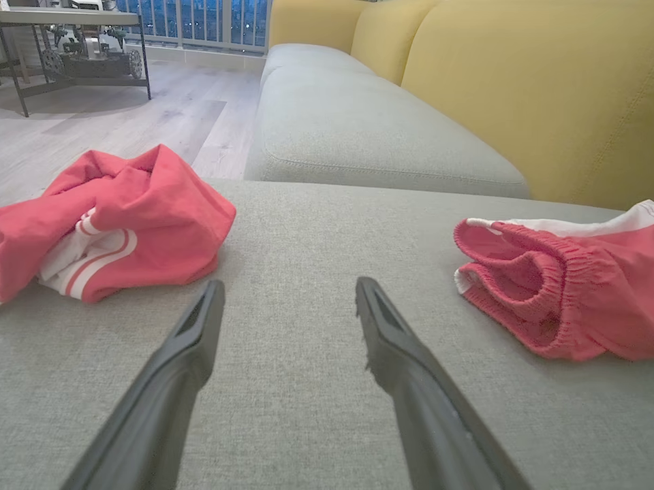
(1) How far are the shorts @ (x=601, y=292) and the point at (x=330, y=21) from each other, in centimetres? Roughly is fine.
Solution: About 240 centimetres
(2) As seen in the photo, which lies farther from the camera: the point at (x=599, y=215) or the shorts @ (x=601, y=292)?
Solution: The point at (x=599, y=215)
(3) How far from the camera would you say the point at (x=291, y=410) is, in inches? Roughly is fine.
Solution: About 7 inches
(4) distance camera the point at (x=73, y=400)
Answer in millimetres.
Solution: About 163 millimetres
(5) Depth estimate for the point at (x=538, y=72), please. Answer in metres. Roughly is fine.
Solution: About 0.71 metres
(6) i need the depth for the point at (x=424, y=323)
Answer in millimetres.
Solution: About 246 millimetres
